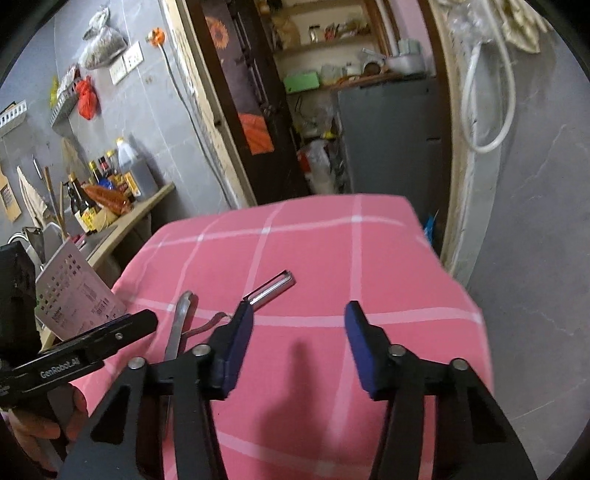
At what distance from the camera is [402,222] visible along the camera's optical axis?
215 mm

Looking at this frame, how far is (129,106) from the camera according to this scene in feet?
1.654

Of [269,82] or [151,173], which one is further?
[269,82]

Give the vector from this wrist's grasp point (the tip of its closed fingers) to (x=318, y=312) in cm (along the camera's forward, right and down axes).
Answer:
(4.5, 1.7, 1.4)

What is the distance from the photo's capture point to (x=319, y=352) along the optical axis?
14.8 centimetres

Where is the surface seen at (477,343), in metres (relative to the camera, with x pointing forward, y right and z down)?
(0.109, 0.125, 0.065)

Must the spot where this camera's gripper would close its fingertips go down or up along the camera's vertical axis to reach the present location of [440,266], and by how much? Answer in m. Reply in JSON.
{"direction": "up", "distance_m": 0.022}

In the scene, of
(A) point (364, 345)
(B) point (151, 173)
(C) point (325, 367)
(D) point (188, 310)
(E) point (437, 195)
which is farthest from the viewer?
(E) point (437, 195)

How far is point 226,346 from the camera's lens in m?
0.079

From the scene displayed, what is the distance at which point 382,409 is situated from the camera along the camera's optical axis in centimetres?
10.0

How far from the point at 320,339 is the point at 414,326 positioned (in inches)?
2.69

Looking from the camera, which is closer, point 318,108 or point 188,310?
point 188,310

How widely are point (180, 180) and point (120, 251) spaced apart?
0.349 metres

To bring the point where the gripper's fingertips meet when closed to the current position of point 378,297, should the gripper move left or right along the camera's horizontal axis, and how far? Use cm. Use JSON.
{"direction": "right", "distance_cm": 6.2}

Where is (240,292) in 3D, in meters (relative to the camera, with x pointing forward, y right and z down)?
(0.214, -0.054, 0.042)

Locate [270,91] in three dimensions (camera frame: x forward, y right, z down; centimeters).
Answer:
(116.7, -16.2, -98.3)

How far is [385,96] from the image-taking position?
0.705 m

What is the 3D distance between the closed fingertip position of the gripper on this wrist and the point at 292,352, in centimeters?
4.8

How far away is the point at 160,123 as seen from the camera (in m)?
0.553

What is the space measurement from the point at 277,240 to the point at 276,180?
4.310ft

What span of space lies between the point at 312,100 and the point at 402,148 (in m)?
1.087

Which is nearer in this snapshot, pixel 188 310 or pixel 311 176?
pixel 188 310

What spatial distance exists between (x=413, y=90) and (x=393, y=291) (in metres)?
0.930

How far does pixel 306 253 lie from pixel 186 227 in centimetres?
23.2

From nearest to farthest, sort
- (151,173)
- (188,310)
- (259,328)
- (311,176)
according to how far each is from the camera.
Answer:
(259,328), (188,310), (151,173), (311,176)

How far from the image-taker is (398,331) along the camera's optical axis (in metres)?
0.138

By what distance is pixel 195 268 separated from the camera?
0.846 feet
